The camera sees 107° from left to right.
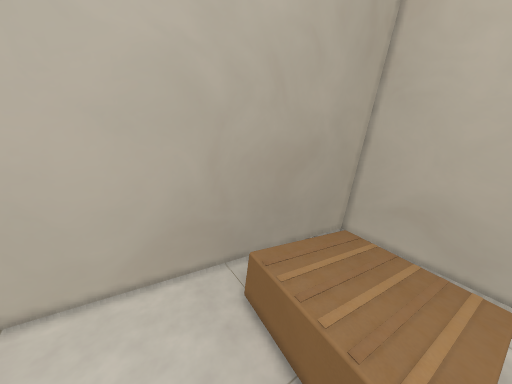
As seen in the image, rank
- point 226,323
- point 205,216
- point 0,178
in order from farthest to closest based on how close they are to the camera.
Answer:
point 205,216, point 226,323, point 0,178

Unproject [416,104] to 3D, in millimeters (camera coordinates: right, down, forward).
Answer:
(816, -445, 974)

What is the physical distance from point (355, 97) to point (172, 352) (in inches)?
50.16

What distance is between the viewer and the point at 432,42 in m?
0.914

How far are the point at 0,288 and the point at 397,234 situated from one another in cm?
151.8

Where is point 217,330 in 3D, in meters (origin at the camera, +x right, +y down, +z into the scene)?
(-0.106, 0.382, 0.529)

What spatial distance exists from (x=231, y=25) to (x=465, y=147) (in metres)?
1.078

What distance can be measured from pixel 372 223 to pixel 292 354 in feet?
3.194

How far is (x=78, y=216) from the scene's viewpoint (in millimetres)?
487

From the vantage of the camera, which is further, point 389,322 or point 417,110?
point 417,110

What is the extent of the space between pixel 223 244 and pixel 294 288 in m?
0.378

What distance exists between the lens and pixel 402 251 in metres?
1.056

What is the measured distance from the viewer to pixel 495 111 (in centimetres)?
77.5

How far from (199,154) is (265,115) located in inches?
11.58

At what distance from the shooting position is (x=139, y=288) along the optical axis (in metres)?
0.632

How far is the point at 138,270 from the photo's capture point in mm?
613

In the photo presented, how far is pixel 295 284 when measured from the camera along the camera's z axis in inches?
19.60

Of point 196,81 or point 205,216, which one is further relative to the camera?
point 205,216

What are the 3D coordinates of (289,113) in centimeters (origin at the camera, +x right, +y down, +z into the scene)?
(13.8, -32.3, 78.7)

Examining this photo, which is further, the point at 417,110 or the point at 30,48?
the point at 417,110

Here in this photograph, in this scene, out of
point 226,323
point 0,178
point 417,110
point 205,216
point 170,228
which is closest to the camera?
point 0,178

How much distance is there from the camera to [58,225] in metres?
0.470

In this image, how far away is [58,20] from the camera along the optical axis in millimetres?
382
